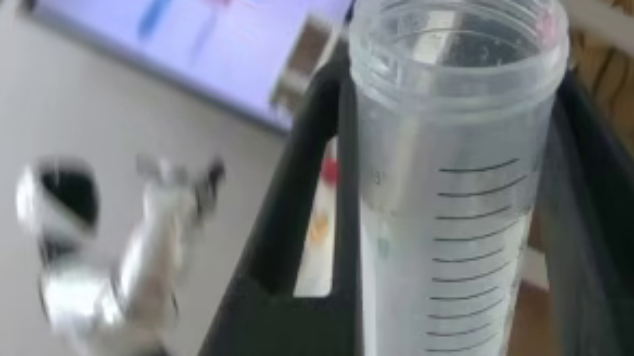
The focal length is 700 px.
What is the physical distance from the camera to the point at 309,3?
9.164ft

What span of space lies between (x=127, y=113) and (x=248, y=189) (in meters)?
0.598

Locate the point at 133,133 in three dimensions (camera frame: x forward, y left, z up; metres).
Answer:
(3.017, 0.757, 0.192)

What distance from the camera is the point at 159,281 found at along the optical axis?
1.411m

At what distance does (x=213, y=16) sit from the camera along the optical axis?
2.748 m

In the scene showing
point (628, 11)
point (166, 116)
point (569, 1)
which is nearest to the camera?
point (569, 1)

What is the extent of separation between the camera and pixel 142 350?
1575mm

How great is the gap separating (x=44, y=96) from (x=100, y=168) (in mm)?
372

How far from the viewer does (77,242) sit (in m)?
1.826

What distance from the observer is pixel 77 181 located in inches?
73.47

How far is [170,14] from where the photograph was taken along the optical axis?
2.731 metres

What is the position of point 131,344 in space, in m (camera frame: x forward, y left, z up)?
(1.539, 0.379, -0.340)

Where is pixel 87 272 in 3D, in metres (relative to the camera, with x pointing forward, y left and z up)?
(1.636, 0.501, -0.205)

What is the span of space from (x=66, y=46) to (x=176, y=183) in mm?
1760

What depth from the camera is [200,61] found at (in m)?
2.736

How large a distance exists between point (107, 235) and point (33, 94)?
0.652 m

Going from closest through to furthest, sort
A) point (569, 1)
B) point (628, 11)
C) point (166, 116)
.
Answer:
point (569, 1), point (628, 11), point (166, 116)

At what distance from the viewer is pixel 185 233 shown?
4.927 ft

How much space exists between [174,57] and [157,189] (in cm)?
136.6

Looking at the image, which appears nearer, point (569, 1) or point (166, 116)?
point (569, 1)

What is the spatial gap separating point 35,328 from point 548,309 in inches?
78.55
